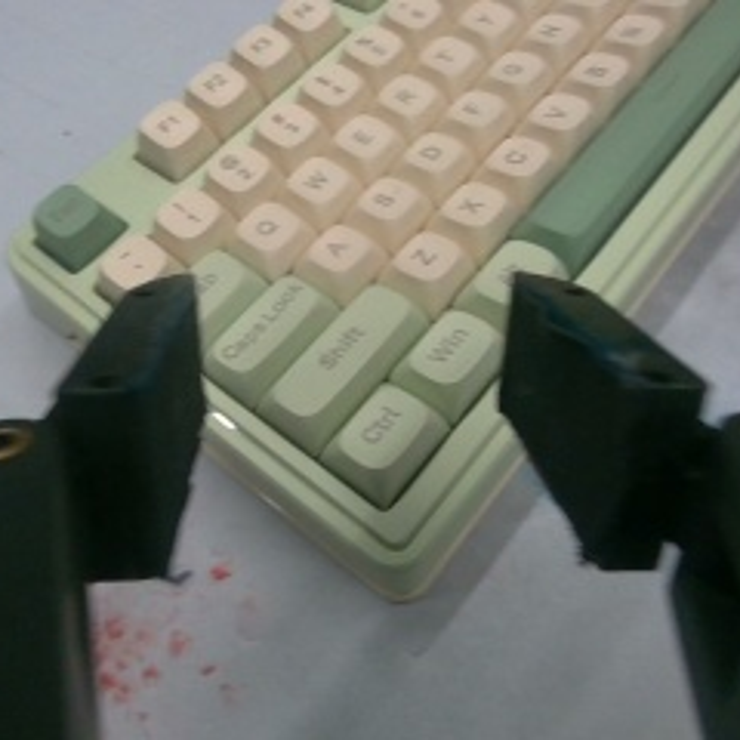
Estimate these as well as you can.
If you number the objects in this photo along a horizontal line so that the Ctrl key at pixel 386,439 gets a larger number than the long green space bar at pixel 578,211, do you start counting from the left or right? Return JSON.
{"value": "right"}

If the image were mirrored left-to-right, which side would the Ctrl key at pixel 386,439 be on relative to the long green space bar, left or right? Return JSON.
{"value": "right"}

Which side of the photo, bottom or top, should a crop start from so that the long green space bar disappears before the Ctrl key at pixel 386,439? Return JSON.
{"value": "top"}

